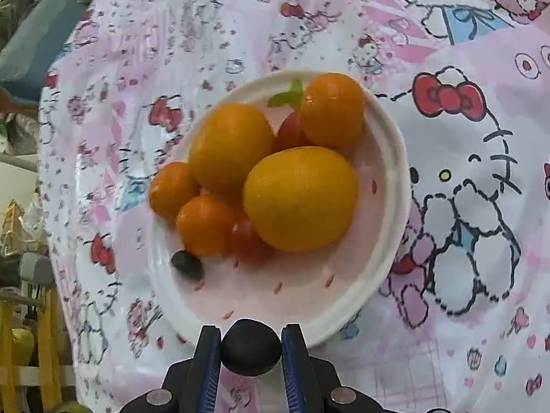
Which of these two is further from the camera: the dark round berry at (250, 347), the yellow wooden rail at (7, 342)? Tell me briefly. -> the yellow wooden rail
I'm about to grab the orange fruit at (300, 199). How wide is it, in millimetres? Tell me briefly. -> About 60 millimetres across.
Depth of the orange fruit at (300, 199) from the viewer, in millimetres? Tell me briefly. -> Roughly 149 millimetres.
